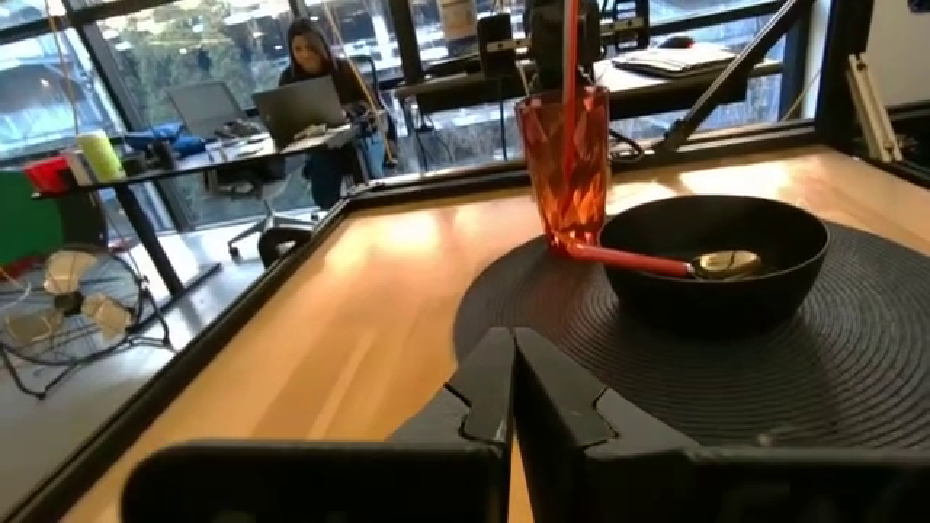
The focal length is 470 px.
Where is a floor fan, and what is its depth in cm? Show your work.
Pixel: (73, 307)
Endpoints: (49, 256), (91, 361)
Apparent size = sqrt((91 - 49)**2 + (361 - 256)**2) = 113 px
Real size ~ 55.1 cm
Depth = focal length * real size / apparent size = 470 * 55.1 / 113 = 229.2 cm
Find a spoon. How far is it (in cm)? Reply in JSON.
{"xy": [724, 266], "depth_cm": 37.6}
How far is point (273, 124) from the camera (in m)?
2.209
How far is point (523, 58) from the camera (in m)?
0.523
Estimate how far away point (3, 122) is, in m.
3.770
